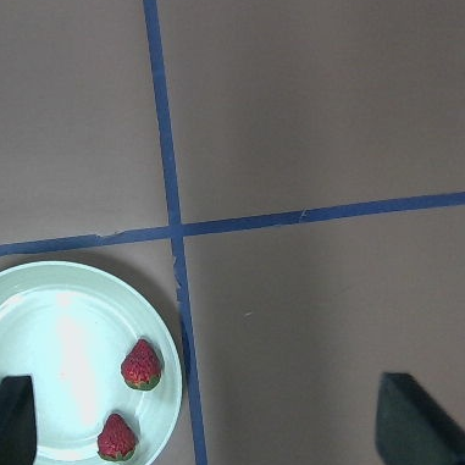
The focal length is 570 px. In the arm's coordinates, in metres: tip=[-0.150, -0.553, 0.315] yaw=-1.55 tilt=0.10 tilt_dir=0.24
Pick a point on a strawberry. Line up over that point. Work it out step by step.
Strawberry: pixel (117, 441)
Where the gripper would land: (195, 262)
Error right in the picture ≈ -0.063 m
Error up in the picture ≈ -0.142 m
Picture right, in the arm's axes = (cos(yaw), sin(yaw)) = (cos(-1.55), sin(-1.55)) = (0.021, -1.000)
Picture up, in the arm's axes = (-sin(yaw), cos(yaw)) = (1.000, 0.021)
Move = error right × picture right + error up × picture up = -0.063 × (0.021, -1.000) + (-0.142) × (1.000, 0.021) = (-0.143, 0.060) m
New position = tip + move = (-0.150, -0.553) + (-0.143, 0.060) = (-0.293, -0.493) m
Length of the move = √((-0.143)² + 0.060²) = 0.155 m
Lined up already (within 0.02 m)? 0.155 ≥ 0.02, so no
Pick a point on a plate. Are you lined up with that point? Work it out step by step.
Plate: pixel (60, 322)
Where the gripper would land: (195, 262)
Error right in the picture ≈ -0.109 m
Error up in the picture ≈ -0.049 m
Picture right, in the arm's axes = (cos(yaw), sin(yaw)) = (cos(-1.55), sin(-1.55)) = (0.021, -1.000)
Picture up, in the arm's axes = (-sin(yaw), cos(yaw)) = (1.000, 0.021)
Move = error right × picture right + error up × picture up = -0.109 × (0.021, -1.000) + (-0.049) × (1.000, 0.021) = (-0.051, 0.108) m
New position = tip + move = (-0.150, -0.553) + (-0.051, 0.108) = (-0.201, -0.445) m
Length of the move = √((-0.051)² + 0.108²) = 0.119 m
Lined up (within 0.02 m)? 0.119 ≥ 0.02, so no
